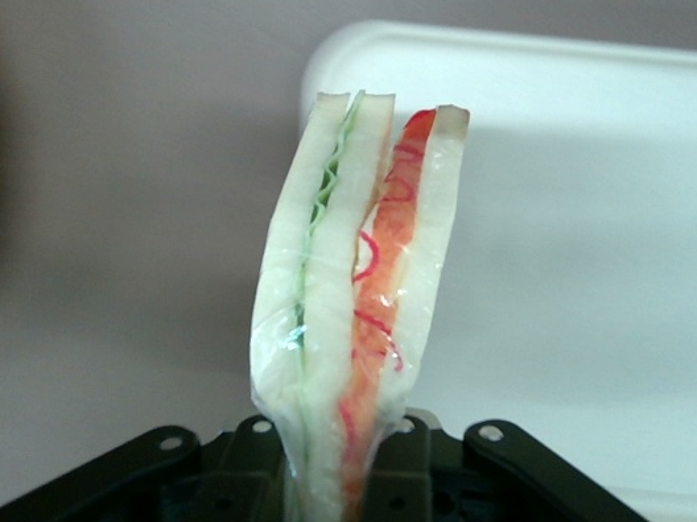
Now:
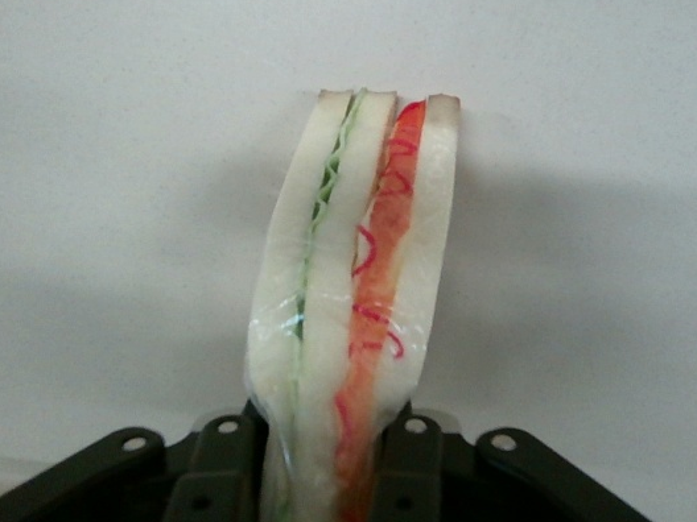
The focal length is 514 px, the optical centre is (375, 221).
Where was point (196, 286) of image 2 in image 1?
[527, 337]
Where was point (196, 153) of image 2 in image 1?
[537, 247]
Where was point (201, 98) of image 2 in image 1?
[545, 209]
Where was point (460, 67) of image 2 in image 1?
out of view
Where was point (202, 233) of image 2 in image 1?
[536, 301]
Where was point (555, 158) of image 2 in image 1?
out of view
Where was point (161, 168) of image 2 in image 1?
[511, 258]
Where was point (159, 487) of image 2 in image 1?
on the gripper
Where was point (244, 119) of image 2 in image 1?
[575, 221]
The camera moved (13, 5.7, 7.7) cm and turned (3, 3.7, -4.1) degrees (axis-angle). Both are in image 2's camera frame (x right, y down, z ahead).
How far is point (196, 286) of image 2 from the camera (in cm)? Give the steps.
Same point in image 1: (527, 337)
Lens distortion: small
With the camera's turn undone = (527, 337) rotated by (-3, -3.7, 4.1) degrees = (484, 373)
Parallax in x = 484 − 196 = 288 px
Pixels from centre = 484 − 375 = 109 px
Depth = (focal length × move right − pixels from centre × move ahead) ÷ parallax = (514 × 13 − 109 × 7.7) ÷ 288 = (6682 − 839.3) ÷ 288 = 5842.7 ÷ 288 = 20.3 cm
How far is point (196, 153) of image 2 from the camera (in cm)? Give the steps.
Same point in image 1: (537, 247)
Lens distortion: small
With the camera's turn undone = (537, 247) rotated by (-3, -3.7, 4.1) degrees = (499, 284)
Parallax in x = 499 − 196 = 303 px
Pixels from centre = 499 − 375 = 124 px
Depth = (focal length × move right − pixels from centre × move ahead) ÷ parallax = (514 × 13 − 124 × 7.7) ÷ 303 = (6682 − 954.8) ÷ 303 = 5727.2 ÷ 303 = 18.9 cm
